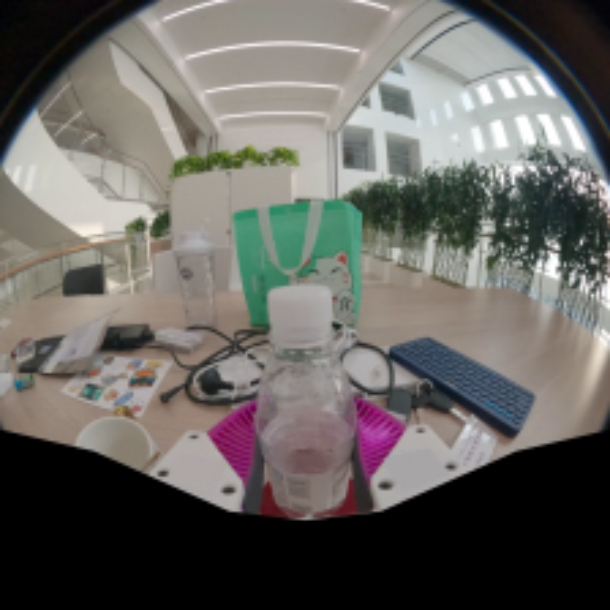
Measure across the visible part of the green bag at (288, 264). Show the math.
Real span: about 23.5 cm
Edge pixels: (241, 264), (358, 264)
Span in pixels = 358 - 241 = 117 px
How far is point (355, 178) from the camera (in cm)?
626.2
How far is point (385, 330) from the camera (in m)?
0.498
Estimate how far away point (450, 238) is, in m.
2.279
